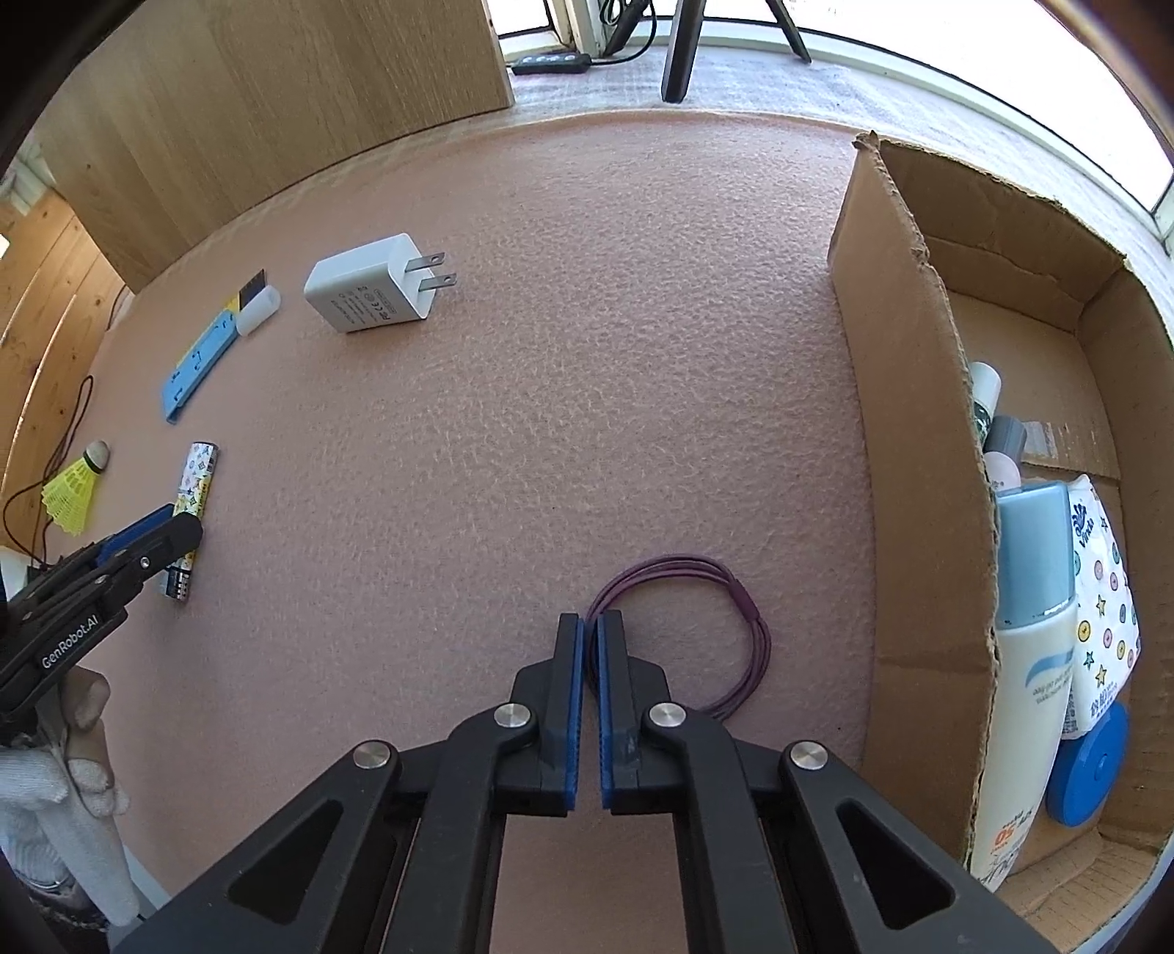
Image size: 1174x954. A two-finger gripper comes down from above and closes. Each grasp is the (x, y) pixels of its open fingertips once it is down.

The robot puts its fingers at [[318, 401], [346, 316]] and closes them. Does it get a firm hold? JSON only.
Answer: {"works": false, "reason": "finger_hits_object"}

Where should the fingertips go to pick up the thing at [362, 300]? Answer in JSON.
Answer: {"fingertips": [[317, 333], [478, 286]]}

